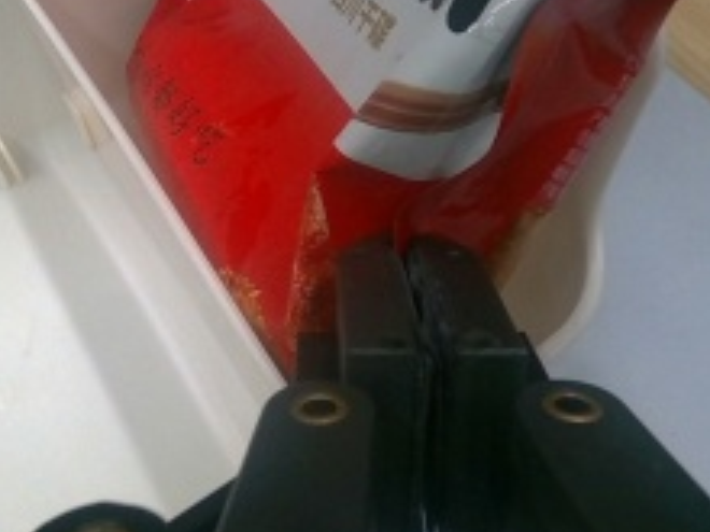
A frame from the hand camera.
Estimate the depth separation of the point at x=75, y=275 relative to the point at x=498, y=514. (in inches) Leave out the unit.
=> 3.9
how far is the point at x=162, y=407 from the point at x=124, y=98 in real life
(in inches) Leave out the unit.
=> 3.3
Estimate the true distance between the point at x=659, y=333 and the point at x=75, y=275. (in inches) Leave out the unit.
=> 5.9
